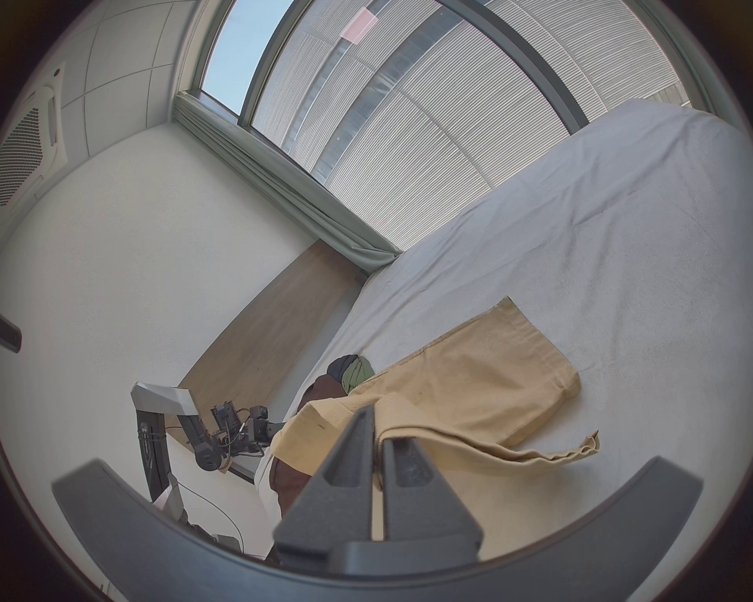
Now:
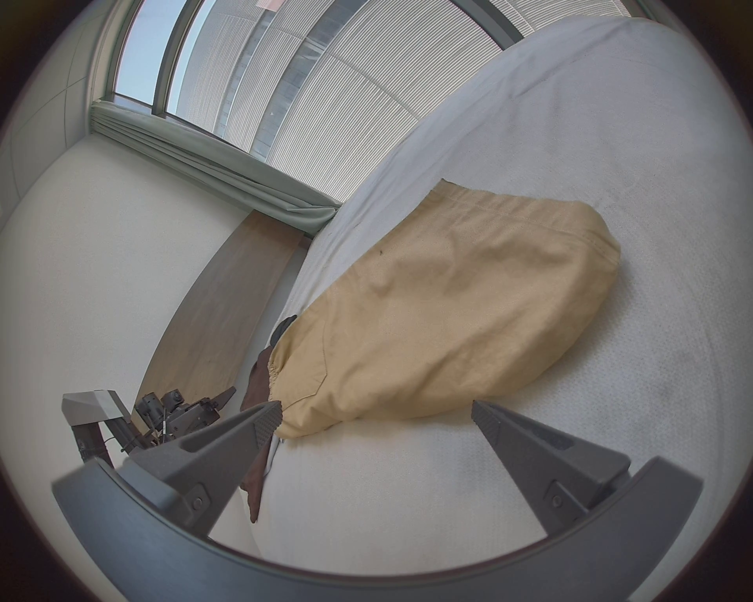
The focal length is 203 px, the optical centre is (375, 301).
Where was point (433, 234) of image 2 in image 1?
[493, 345]
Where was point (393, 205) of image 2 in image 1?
[460, 291]
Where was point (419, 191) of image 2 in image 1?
[484, 291]
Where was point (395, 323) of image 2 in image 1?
[461, 402]
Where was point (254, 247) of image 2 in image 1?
[315, 274]
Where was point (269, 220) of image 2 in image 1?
[332, 251]
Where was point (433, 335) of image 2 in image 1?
[486, 418]
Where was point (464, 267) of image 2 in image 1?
[509, 382]
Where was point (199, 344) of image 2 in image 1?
[252, 351]
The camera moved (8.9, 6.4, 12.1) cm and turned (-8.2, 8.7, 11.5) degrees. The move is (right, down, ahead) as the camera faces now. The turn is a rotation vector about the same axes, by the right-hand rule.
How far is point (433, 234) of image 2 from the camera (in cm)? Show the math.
Match in image 1: (493, 345)
Lens distortion: too large to triangulate
Depth by eye: about 21.1 cm
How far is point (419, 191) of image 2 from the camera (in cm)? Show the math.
Match in image 1: (484, 291)
Lens distortion: too large to triangulate
Depth by eye: about 32.1 cm
